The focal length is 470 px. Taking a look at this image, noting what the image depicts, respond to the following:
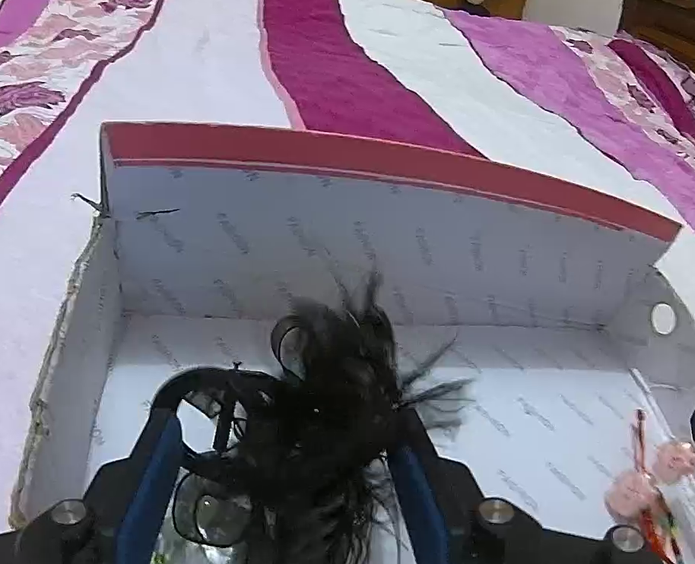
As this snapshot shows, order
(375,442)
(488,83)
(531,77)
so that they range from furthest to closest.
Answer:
(531,77), (488,83), (375,442)

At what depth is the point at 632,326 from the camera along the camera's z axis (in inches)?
9.26

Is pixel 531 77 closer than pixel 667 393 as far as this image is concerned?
No

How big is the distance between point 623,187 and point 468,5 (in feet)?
7.459

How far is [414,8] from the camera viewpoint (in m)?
1.006

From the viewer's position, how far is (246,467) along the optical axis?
11.2 centimetres

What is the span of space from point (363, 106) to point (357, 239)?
328mm

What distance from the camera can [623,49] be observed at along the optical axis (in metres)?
1.260

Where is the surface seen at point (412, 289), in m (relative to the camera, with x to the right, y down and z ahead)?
(0.029, 0.003, 0.209)

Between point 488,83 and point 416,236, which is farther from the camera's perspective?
point 488,83

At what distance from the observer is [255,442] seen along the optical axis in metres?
0.117

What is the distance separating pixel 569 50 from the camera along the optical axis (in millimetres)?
1108

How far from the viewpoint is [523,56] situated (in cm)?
96.5

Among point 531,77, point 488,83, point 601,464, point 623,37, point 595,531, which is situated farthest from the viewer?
point 623,37

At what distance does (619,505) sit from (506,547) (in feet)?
0.466

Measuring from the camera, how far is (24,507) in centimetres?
7.5

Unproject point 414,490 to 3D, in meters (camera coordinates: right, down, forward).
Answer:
(0.015, 0.043, 0.090)

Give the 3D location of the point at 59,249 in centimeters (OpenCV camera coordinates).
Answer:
(-14.2, -1.8, 20.0)

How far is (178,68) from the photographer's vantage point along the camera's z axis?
1.565 feet

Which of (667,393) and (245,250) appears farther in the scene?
(667,393)

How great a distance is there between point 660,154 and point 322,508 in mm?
937

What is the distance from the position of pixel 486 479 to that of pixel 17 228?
10.03 inches

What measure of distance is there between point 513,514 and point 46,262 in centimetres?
21.7
